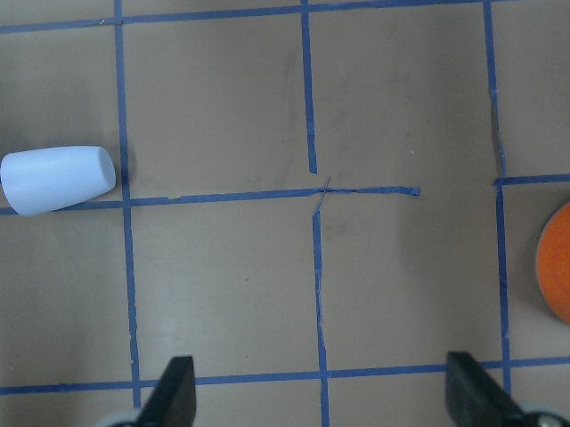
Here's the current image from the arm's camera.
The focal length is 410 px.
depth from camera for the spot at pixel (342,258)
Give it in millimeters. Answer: 534 mm
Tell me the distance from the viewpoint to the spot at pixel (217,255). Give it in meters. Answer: 0.535 m
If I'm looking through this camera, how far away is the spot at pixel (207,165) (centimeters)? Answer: 53.3 cm
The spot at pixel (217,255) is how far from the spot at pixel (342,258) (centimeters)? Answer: 16.1 cm
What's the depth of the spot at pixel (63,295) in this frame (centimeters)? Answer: 53.7 cm
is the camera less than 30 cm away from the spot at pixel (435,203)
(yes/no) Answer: no
